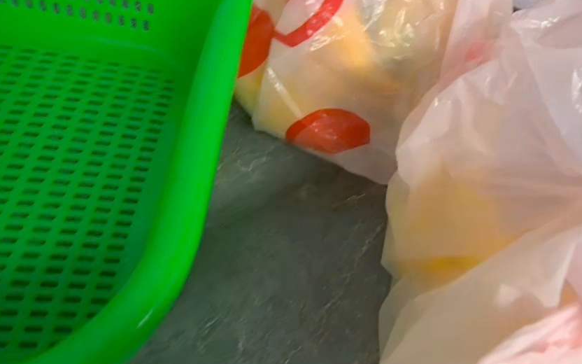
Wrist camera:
Between point (x=278, y=129) and point (x=37, y=83), the one lying at greater depth is point (x=37, y=83).
In this image, the depth of point (x=45, y=291) is roughly 28.1 cm.
The picture puts point (x=71, y=97) at a depth of 34.0 cm.
The segment joining point (x=37, y=83) and point (x=45, y=291) has a length of 12.7 cm.
Point (x=392, y=32) appears at a camera distance of 26.5 cm.
From the viewpoint of this photo, point (x=344, y=79) is 27.1 cm away.
The range from the camera to point (x=255, y=67) is 27.9 cm.
Point (x=71, y=97) and point (x=344, y=79) are 17.2 cm apart.
